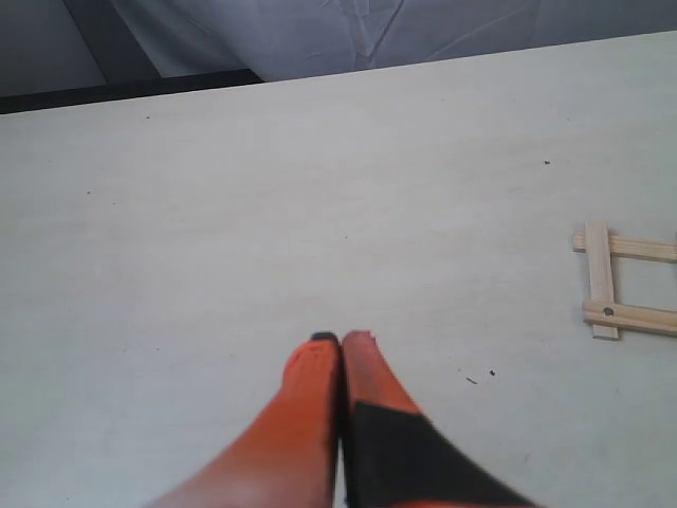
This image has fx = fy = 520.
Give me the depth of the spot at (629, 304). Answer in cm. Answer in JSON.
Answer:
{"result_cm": 44.0}
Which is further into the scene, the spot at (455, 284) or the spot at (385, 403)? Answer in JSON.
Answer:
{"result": "spot at (455, 284)"}
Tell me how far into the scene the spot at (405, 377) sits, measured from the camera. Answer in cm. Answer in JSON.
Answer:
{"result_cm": 41.9}
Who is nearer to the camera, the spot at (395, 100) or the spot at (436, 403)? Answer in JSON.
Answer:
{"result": "spot at (436, 403)"}
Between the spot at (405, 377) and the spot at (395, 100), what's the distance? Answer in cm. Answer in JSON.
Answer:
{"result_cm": 34.4}
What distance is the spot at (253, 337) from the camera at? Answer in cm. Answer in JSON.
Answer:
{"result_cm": 45.3}
